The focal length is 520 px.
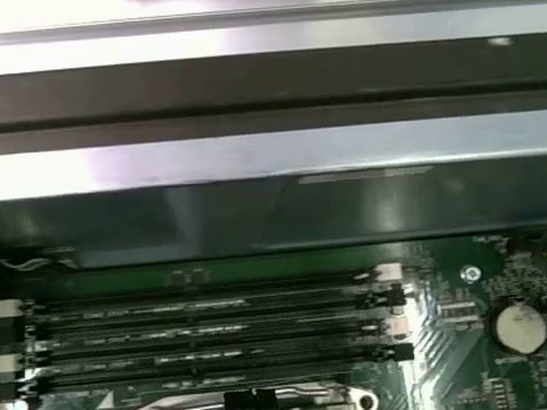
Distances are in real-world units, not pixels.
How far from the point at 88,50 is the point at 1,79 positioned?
20.3 centimetres

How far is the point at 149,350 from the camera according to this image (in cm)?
20.5

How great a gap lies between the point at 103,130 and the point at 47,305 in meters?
0.157

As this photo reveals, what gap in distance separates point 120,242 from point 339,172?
0.360ft

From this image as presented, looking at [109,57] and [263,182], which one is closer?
[263,182]

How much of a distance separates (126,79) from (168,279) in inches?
5.90

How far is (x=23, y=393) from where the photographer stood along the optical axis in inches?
7.32

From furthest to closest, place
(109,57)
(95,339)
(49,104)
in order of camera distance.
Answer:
(109,57) → (95,339) → (49,104)

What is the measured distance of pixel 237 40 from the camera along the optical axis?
0.266m

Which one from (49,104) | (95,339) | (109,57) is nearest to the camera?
(49,104)

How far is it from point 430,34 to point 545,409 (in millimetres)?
182

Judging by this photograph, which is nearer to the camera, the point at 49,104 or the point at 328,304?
the point at 49,104

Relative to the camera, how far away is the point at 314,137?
7.5 centimetres

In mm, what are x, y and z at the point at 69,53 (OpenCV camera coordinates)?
(-103, -77, 255)

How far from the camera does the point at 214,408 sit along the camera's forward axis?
0.201m

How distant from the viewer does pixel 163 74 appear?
0.073 meters

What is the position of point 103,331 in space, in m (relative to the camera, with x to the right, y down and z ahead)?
(-0.069, 0.051, 0.204)

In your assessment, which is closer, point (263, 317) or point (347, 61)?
point (347, 61)

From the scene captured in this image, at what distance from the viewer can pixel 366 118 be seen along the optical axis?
77 millimetres

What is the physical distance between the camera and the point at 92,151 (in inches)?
2.79

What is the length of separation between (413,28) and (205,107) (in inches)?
9.18

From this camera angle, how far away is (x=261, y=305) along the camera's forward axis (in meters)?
0.214

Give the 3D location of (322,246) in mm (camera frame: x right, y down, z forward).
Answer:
(20, 17, 217)
